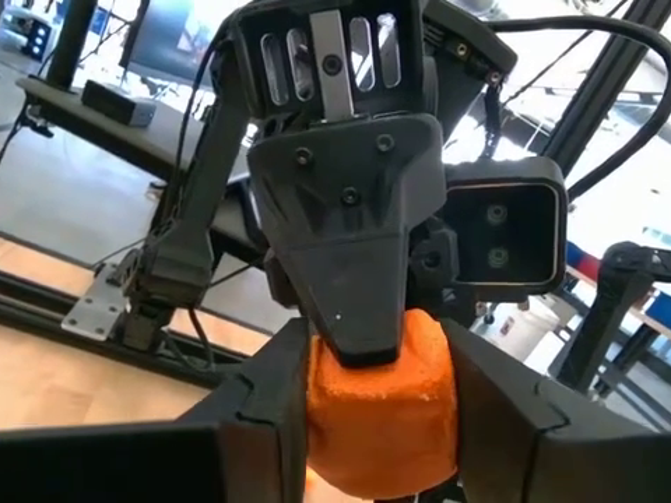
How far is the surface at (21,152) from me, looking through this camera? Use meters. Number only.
3.09
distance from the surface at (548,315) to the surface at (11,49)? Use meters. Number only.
6.07
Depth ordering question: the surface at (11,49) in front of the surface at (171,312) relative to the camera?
Nope.
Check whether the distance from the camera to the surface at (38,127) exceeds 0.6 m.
Yep.
